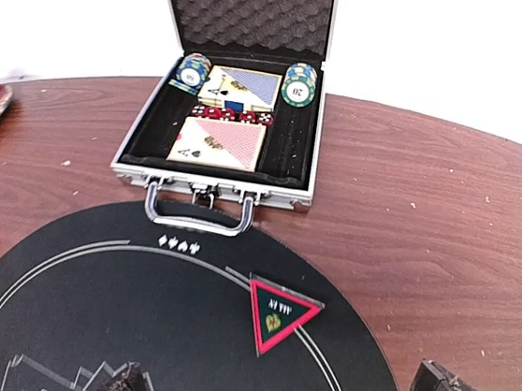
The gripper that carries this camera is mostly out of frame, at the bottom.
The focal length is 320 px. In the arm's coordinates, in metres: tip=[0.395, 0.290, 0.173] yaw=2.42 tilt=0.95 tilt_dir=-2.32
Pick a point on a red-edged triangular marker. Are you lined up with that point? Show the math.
Red-edged triangular marker: at (282, 310)
Going straight down, the gripper lands at: (276, 389)
Offset right in the picture ≈ 0.006 m
Offset up in the picture ≈ 0.066 m
Picture right, in the arm's axes = (cos(yaw), sin(yaw)) = (cos(2.42), sin(2.42)) = (-0.751, 0.661)
Picture up, in the arm's axes = (-sin(yaw), cos(yaw)) = (-0.661, -0.751)
Move = offset right * picture right + offset up * picture up = 0.006 * (-0.751, 0.661) + 0.066 * (-0.661, -0.751) = (-0.048, -0.046) m
Target = tip + move = (0.395, 0.290) + (-0.048, -0.046) = (0.347, 0.244) m
Distance to move = sqrt((-0.048)^2 + (-0.046)^2) = 0.066 m
Lined up (within 0.02 m)? 0.066 >= 0.02, so no
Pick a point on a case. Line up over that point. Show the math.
Case: at (266, 34)
Going straight down, the gripper lands at: (276, 389)
Offset right in the picture ≈ -0.013 m
Offset up in the picture ≈ 0.381 m
Picture right, in the arm's axes = (cos(yaw), sin(yaw)) = (cos(2.42), sin(2.42)) = (-0.751, 0.661)
Picture up, in the arm's axes = (-sin(yaw), cos(yaw)) = (-0.661, -0.751)
Move = offset right * picture right + offset up * picture up = -0.013 * (-0.751, 0.661) + 0.381 * (-0.661, -0.751) = (-0.242, -0.295) m
Target = tip + move = (0.395, 0.290) + (-0.242, -0.295) = (0.153, -0.005) m
Distance to move = sqrt((-0.242)^2 + (-0.295)^2) = 0.382 m
Lined up to begin with (within 0.02 m)? 0.382 >= 0.02, so no
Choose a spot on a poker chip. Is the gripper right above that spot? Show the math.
Poker chip: at (298, 87)
Going straight down, the gripper lands at: (276, 389)
Offset right in the picture ≈ 0.027 m
Offset up in the picture ≈ 0.319 m
Picture right, in the arm's axes = (cos(yaw), sin(yaw)) = (cos(2.42), sin(2.42)) = (-0.751, 0.661)
Picture up, in the arm's axes = (-sin(yaw), cos(yaw)) = (-0.661, -0.751)
Move = offset right * picture right + offset up * picture up = 0.027 * (-0.751, 0.661) + 0.319 * (-0.661, -0.751) = (-0.231, -0.222) m
Target = tip + move = (0.395, 0.290) + (-0.231, -0.222) = (0.164, 0.068) m
Distance to move = sqrt((-0.231)^2 + (-0.222)^2) = 0.320 m
Lined up (within 0.02 m)? 0.320 >= 0.02, so no
